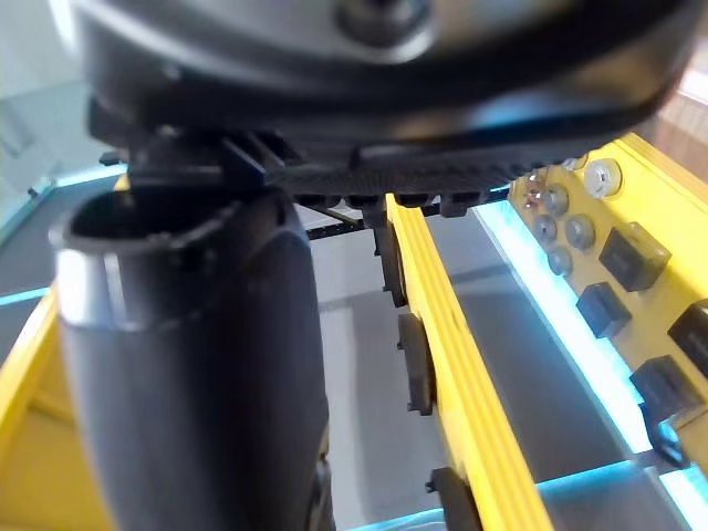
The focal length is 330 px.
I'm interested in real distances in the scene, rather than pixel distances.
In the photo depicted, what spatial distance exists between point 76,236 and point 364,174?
4.7 centimetres

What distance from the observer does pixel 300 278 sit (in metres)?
0.069

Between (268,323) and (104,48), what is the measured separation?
0.150ft

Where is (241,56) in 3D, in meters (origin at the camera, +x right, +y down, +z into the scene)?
(-0.016, -0.029, 0.044)

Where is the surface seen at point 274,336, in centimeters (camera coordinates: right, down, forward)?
(-1.6, 1.1, 6.0)

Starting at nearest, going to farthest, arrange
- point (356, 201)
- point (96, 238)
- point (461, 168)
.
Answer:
point (96, 238) → point (461, 168) → point (356, 201)

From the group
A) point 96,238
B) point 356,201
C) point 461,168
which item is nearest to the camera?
point 96,238

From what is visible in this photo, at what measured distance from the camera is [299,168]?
64 millimetres

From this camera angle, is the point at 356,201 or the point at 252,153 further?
the point at 356,201

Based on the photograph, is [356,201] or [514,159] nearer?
[514,159]

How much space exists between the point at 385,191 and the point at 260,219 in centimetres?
3.2

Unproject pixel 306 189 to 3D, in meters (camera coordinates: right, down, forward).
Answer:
(-0.012, -0.018, 0.074)

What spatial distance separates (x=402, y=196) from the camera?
0.275 feet

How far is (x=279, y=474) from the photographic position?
6.2 centimetres

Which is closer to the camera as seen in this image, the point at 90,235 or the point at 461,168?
the point at 90,235

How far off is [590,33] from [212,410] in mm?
73

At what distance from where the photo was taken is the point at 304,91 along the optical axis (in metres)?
0.047

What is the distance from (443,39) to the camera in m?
0.043

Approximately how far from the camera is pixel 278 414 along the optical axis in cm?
6.2

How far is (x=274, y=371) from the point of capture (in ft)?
0.198

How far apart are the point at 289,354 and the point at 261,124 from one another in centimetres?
4.1

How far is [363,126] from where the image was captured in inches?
2.07

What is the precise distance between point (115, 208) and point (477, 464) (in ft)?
1.224
